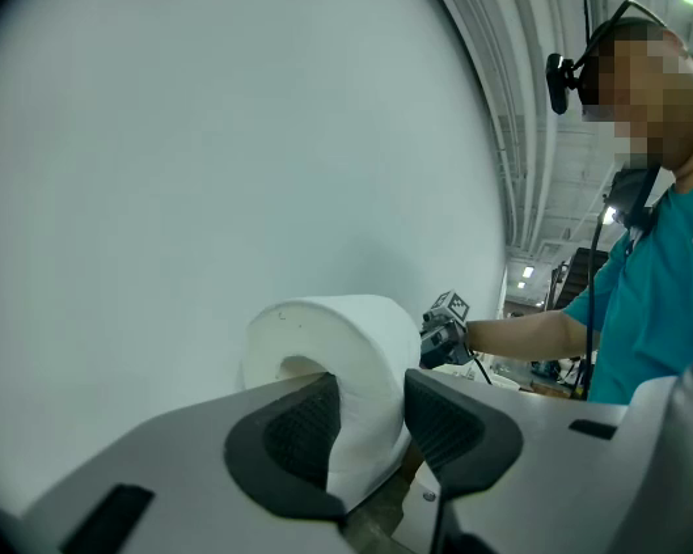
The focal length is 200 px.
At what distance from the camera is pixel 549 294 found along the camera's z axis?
310.1 centimetres

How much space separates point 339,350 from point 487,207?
1.750 metres

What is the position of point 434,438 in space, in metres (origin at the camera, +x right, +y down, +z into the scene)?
(0.037, 0.072, 0.068)

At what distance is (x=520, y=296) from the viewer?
13.996 feet

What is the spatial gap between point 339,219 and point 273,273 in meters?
0.147

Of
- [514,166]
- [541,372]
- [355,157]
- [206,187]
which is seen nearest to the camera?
[206,187]

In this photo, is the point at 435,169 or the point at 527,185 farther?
the point at 527,185

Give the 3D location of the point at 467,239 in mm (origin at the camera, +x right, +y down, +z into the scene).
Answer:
(651, -210, 948)

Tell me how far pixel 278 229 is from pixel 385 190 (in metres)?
0.262

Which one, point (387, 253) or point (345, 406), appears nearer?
point (345, 406)

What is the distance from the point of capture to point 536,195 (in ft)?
5.045

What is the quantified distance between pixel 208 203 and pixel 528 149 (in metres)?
2.000

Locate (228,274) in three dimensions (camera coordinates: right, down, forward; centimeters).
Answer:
(-14.8, -0.3, 23.4)

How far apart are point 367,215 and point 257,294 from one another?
0.823 ft

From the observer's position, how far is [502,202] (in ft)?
6.154

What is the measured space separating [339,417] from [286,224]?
0.817ft

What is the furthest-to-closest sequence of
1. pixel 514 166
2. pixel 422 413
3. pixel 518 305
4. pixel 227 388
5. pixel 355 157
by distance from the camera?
pixel 518 305, pixel 514 166, pixel 355 157, pixel 227 388, pixel 422 413

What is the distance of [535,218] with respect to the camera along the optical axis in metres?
1.892

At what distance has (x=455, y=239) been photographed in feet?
2.630

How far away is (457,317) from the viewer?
0.374 metres

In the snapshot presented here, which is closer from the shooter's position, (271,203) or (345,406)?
(345,406)

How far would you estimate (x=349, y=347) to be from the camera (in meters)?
0.093

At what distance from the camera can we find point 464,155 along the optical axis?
765 mm
